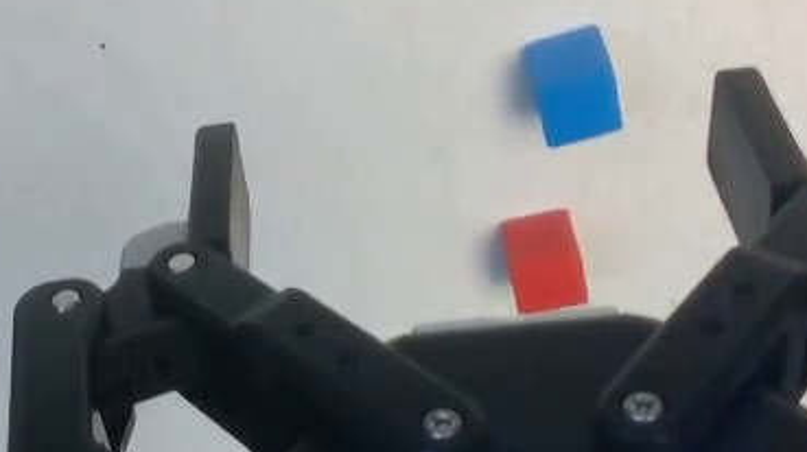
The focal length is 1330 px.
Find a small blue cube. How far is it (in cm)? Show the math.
Pixel: (569, 68)
Edge pixels: (560, 36), (588, 139)
Apparent size = sqrt((588 - 560)^2 + (139 - 36)^2) = 107 px
True size ≈ 4.0 cm
Distance from the camera = focal length * true size / apparent size = 1330 * 4.0 / 107 = 49.7 cm
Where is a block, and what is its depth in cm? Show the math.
Pixel: (539, 247)
Edge pixels: (509, 268), (580, 254)
Apparent size = sqrt((580 - 509)^2 + (268 - 254)^2) = 72 px
True size ≈ 2.8 cm
Distance from the camera = focal length * true size / apparent size = 1330 * 2.8 / 72 = 51.7 cm
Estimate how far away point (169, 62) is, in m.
0.51
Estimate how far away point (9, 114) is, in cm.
52.1
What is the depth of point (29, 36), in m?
0.50
